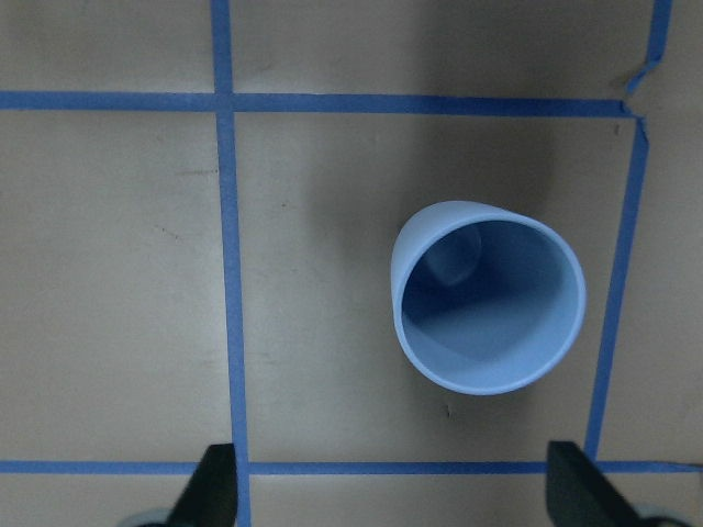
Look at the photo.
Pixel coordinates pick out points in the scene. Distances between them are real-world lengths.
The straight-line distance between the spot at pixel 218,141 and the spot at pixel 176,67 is 1.7 in.
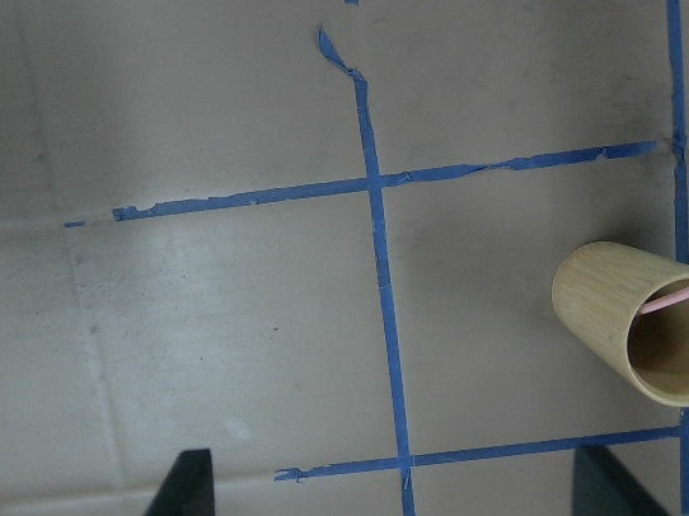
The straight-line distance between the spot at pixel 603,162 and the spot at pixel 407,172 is 6.0 in.
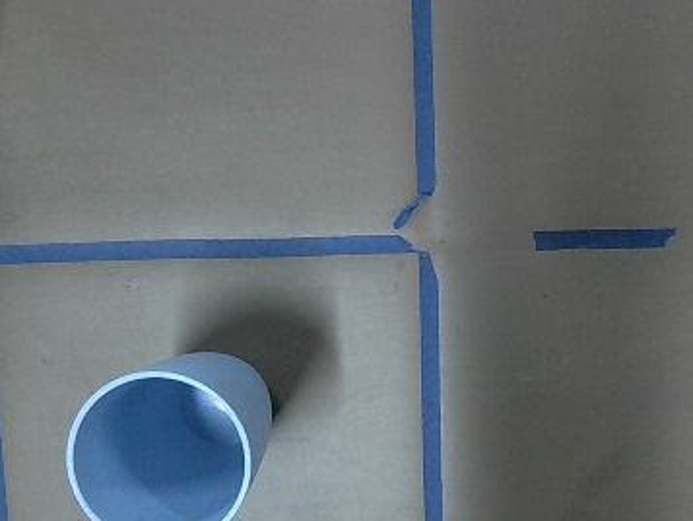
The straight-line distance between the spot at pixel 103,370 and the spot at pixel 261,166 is 5.5 in.
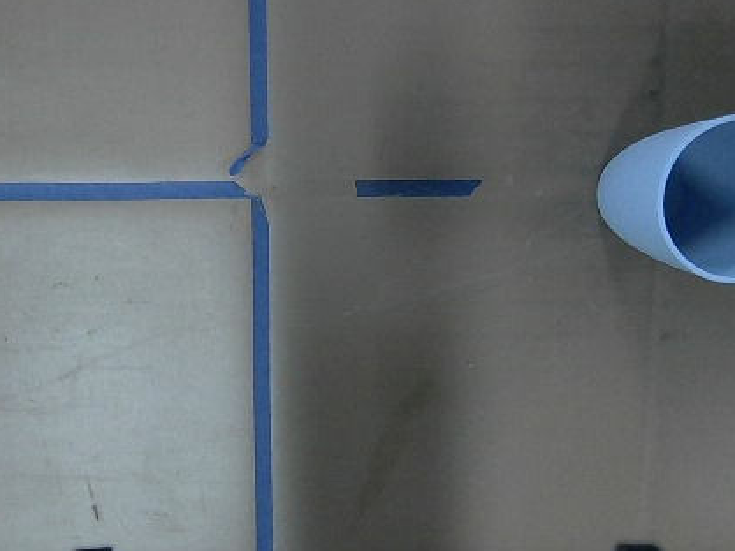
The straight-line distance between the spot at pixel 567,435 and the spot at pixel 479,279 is 4.5 in.
